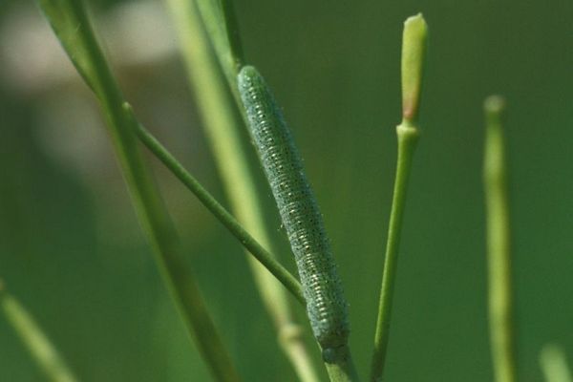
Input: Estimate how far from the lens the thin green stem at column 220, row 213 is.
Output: 12.2 centimetres
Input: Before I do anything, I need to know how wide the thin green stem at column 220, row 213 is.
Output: 0.1 centimetres
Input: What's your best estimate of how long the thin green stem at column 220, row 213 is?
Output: 2.2 centimetres
